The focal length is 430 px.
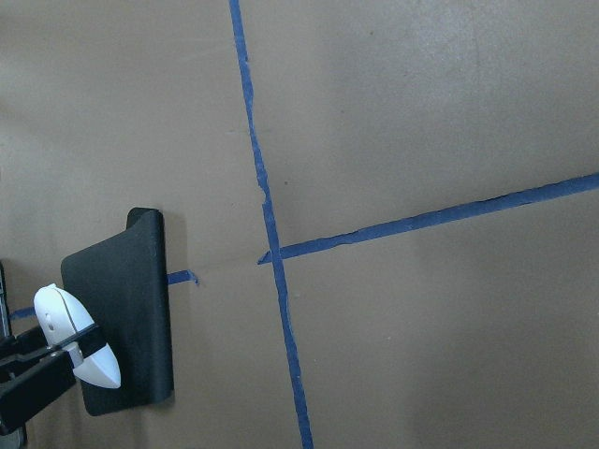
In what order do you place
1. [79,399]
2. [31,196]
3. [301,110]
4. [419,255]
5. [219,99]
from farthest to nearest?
1. [31,196]
2. [79,399]
3. [219,99]
4. [301,110]
5. [419,255]

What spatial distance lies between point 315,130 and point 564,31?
188 mm

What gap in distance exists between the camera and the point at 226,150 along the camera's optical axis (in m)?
0.392

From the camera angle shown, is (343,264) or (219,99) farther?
(219,99)

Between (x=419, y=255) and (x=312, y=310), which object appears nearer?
(x=419, y=255)

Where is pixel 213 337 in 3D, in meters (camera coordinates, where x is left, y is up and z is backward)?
(0.077, -0.101, -0.383)

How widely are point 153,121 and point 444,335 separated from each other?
33.0cm

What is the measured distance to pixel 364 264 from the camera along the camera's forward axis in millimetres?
335

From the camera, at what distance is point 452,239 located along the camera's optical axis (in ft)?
1.022

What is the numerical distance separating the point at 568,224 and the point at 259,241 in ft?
0.754

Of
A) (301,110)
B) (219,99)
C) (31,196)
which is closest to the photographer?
(301,110)

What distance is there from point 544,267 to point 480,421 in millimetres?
113

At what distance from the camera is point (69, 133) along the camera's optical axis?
0.473 m

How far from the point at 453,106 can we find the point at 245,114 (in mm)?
176

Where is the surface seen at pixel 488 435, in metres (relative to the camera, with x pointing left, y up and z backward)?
(-0.127, -0.145, -0.294)

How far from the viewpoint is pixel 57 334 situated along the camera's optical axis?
0.372 m

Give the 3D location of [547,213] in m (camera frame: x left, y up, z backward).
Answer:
(-0.166, 0.006, -0.289)

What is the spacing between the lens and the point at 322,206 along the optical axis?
352 mm

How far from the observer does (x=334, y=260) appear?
34.5cm

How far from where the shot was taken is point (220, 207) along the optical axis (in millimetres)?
390

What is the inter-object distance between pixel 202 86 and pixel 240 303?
0.205 m

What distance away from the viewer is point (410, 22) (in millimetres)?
335

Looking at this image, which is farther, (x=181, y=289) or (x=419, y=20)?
(x=181, y=289)
